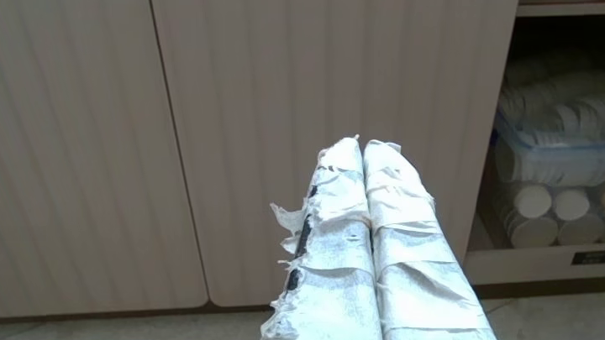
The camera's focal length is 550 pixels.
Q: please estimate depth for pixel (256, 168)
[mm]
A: About 763 mm.
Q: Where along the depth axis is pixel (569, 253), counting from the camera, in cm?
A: The camera is 92.7 cm from pixel (569, 253).
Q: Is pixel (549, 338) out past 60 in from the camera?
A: No
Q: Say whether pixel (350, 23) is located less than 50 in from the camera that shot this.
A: Yes
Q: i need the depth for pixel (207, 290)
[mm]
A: It's about 908 mm away.
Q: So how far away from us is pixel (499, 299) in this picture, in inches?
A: 38.8 in from the camera.
